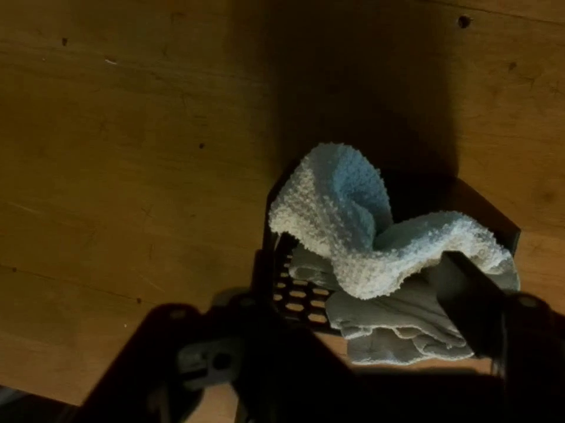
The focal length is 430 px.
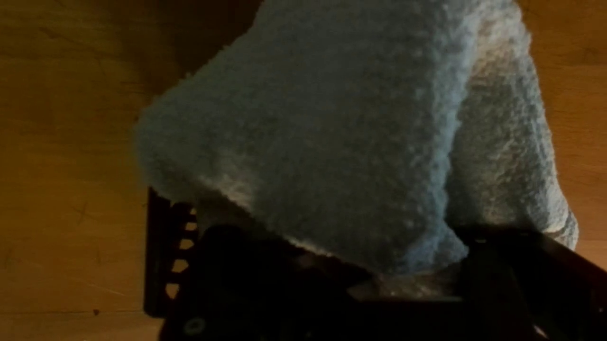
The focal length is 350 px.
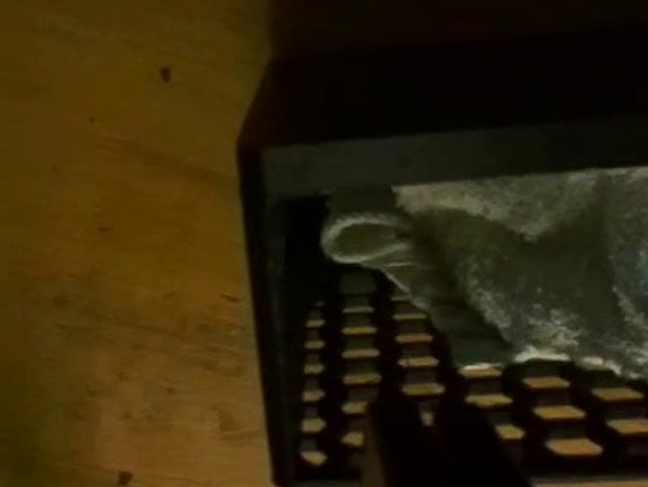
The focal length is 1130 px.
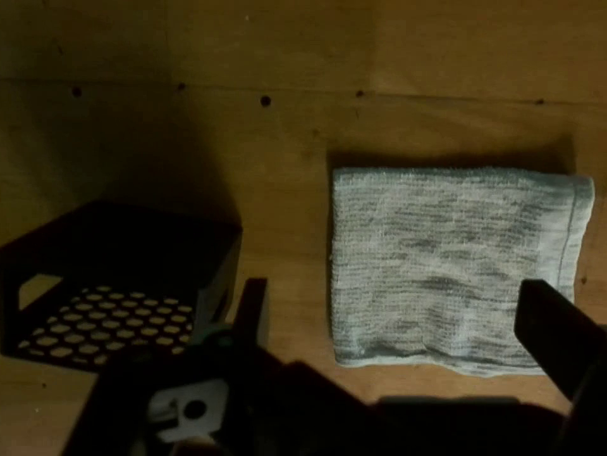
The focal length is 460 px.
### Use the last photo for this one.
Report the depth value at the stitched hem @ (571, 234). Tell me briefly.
38.4 centimetres from the camera.

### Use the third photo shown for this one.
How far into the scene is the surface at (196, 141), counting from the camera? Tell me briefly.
Approximately 36.2 centimetres.

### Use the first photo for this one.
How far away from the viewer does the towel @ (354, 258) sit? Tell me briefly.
Approximately 18.3 centimetres.

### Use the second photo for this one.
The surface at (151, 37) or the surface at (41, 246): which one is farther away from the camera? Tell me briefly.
the surface at (41, 246)

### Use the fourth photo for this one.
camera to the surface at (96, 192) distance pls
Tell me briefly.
41.6 centimetres, roughly.

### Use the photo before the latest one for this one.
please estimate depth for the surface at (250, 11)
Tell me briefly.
Roughly 35.0 centimetres.

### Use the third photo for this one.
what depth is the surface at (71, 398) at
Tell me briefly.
Depth: 38.9 centimetres.

